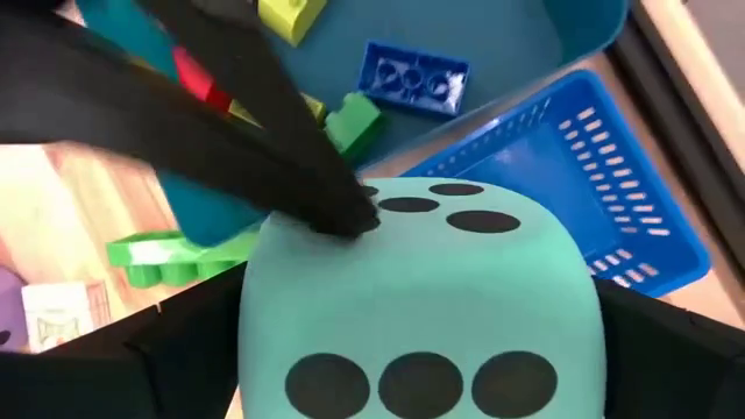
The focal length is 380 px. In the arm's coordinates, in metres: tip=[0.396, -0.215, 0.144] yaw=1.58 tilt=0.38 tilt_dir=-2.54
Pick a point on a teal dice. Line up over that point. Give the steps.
Teal dice: pixel (390, 233)
Where the gripper would land: (409, 275)
Error right in the image ≈ 0.000 m
Error up in the image ≈ 0.015 m
Image right, in the arm's axes = (cos(yaw), sin(yaw)) = (cos(1.58), sin(1.58)) = (-0.009, 1.000)
Image up, in the arm's axes = (-sin(yaw), cos(yaw)) = (-1.000, -0.009)
Move = error right × image right + error up × image up = 0.000 × (-0.009, 1.000) + 0.015 × (-1.000, -0.009) = (-0.015, 0.000) m
Target = tip + move = (0.396, -0.215) + (-0.015, 0.000) = (0.381, -0.215) m
Distance to move = √((-0.015)² + 0.000²) = 0.015 m
Lined up before the move (within 0.02 m)? 0.015 < 0.02, so yes
